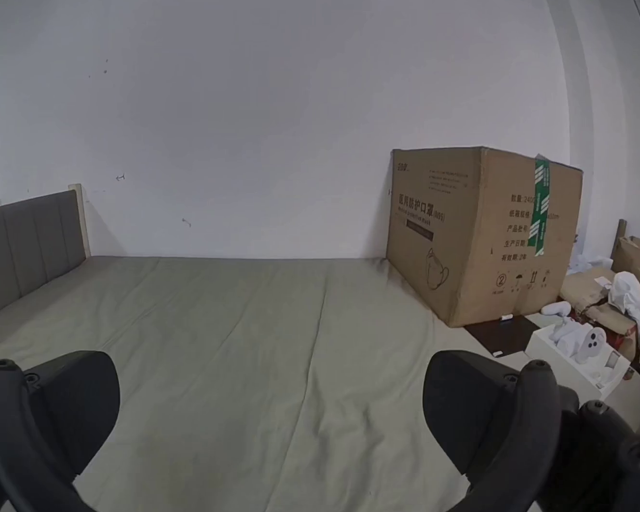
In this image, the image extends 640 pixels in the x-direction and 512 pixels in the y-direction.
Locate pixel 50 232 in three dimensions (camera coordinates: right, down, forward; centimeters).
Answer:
(-111.6, -6.5, 76.0)

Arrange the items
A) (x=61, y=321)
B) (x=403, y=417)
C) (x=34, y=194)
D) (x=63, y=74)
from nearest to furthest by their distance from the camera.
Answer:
(x=403, y=417) → (x=61, y=321) → (x=63, y=74) → (x=34, y=194)

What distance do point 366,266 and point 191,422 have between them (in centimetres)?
91.7

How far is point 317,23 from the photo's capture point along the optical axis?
902 millimetres

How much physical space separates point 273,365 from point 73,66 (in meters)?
1.623

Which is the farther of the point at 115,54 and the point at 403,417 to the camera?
the point at 115,54

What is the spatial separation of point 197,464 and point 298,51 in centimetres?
134.6

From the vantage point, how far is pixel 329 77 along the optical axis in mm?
999

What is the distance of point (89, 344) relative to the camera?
502 mm

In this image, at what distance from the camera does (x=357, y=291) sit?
3.085ft

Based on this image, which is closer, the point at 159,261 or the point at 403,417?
the point at 403,417

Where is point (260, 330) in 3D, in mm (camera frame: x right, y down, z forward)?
(-150, 198, 691)

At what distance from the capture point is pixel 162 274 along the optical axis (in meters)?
0.953

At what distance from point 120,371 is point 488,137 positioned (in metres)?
1.707

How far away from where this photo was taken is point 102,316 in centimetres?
62.5

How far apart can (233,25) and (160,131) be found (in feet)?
1.915

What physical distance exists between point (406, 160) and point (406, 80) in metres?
0.402

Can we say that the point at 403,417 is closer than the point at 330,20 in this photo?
Yes

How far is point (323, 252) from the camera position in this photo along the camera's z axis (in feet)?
4.115

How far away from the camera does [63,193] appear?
0.839 m

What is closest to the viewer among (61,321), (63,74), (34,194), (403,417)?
(403,417)

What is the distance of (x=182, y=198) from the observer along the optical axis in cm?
108.4

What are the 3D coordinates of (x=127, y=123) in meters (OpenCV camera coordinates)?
(-0.859, -0.593, 0.922)
